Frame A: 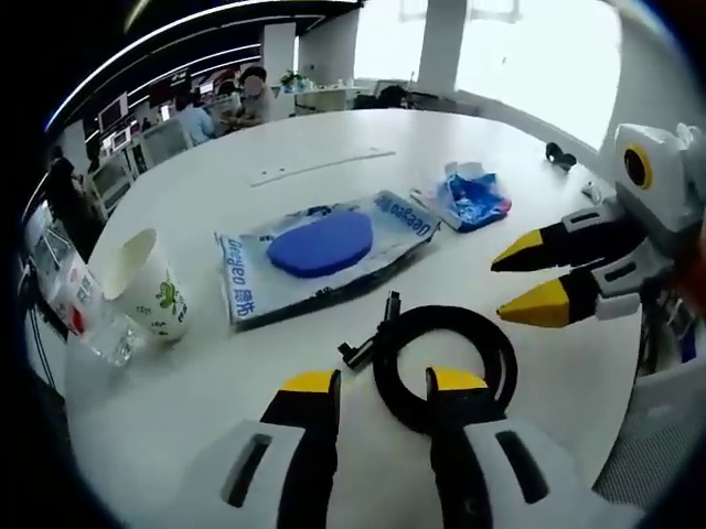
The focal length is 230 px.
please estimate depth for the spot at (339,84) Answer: Roughly 250.7 cm from the viewpoint.
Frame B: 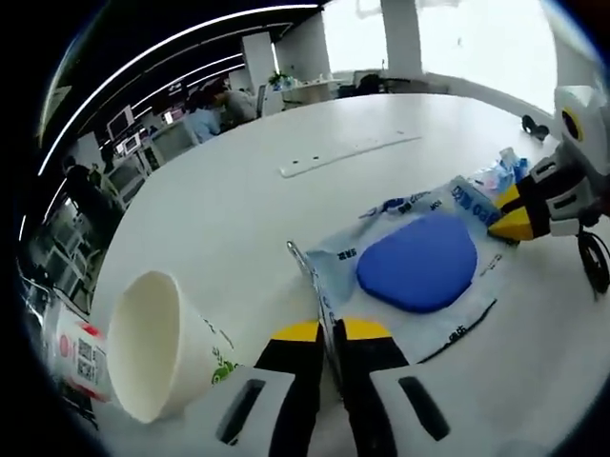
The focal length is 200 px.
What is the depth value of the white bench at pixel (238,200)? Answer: 25.9 cm.
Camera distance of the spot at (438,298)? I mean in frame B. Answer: Roughly 11.5 cm from the viewpoint.
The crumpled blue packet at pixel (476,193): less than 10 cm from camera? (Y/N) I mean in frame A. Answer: N
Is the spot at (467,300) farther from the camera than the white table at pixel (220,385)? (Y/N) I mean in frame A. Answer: Y
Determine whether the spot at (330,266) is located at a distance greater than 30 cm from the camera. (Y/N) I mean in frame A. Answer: N
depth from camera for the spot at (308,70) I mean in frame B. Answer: Roughly 364.2 cm.
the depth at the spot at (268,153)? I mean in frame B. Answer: I'd estimate 36.7 cm.
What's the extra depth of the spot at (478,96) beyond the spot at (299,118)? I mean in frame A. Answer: 103.3 cm.
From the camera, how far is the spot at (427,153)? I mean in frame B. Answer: 28.7 cm.
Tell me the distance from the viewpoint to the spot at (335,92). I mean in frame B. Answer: Close to 216.8 cm.
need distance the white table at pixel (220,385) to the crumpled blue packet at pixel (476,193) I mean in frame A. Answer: 37.7 cm
